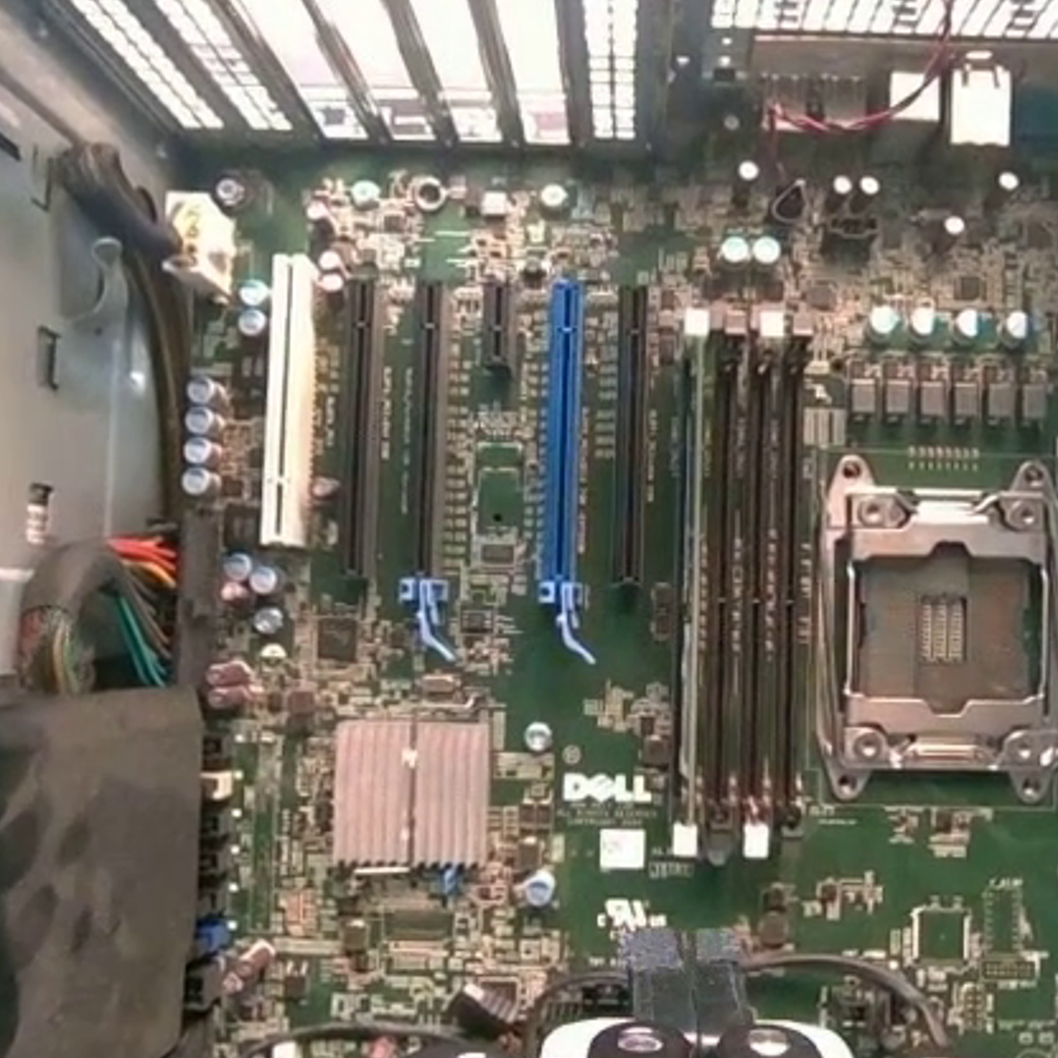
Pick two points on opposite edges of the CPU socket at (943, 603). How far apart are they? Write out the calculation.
Real span: about 8.5 cm
Opposite edges: (943, 489), (943, 771)
Span in the image = 771 - 489 = 282 px
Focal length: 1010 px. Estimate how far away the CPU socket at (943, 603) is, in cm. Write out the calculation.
Distance = focal length * real span / span in the image = 1010 * 8.5 / 282 = 30.4 cm
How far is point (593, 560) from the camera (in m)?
0.31
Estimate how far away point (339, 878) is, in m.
0.30
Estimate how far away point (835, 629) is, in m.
0.30
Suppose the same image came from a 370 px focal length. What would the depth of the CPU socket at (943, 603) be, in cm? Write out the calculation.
Distance = focal length * real span / span in the image = 370 * 8.5 / 282 = 11.2 cm
